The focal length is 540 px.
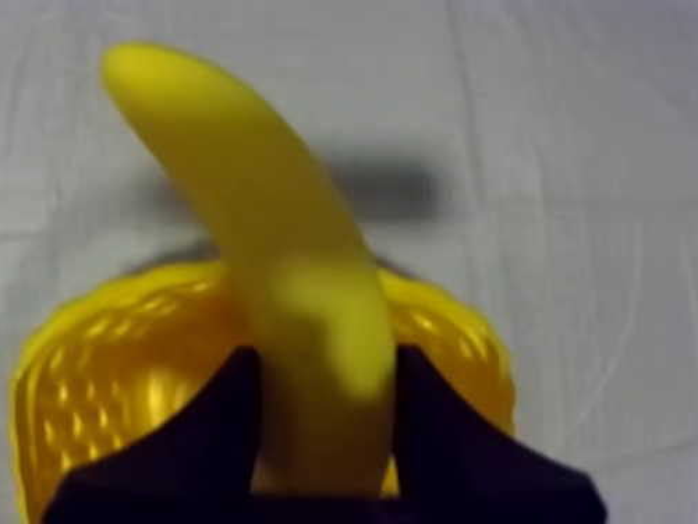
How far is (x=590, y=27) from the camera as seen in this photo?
34.4 centimetres

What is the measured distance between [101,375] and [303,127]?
0.555ft

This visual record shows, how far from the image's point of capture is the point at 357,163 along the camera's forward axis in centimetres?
29.9

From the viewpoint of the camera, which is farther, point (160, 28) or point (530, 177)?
point (530, 177)

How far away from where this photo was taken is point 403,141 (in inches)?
12.01

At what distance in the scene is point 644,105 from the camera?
1.129 ft

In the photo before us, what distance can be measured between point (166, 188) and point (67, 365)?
0.391ft

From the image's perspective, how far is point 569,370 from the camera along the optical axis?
1.014 feet

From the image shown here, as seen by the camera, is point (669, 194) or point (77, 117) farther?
point (669, 194)

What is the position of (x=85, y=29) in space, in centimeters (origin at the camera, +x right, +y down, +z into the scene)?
(-15.9, -14.1, 27.9)

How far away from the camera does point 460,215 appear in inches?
12.06

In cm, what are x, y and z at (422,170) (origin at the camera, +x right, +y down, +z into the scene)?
(4.2, -5.2, 30.5)

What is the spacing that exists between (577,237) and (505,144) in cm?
7.4

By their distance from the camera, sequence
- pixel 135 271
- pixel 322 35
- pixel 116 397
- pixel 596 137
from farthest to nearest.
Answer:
pixel 596 137, pixel 322 35, pixel 135 271, pixel 116 397

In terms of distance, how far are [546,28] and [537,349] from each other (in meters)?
0.22

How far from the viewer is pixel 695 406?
1.070 feet

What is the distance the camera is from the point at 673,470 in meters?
0.32

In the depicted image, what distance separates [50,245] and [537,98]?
1.007 ft

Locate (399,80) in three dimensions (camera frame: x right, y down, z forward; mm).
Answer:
(30, -108, 309)

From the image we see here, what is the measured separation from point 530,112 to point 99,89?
10.35 inches

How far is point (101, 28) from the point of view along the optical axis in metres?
0.28

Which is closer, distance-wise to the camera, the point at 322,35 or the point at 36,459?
the point at 36,459

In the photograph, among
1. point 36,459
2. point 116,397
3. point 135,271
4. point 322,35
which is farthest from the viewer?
point 322,35
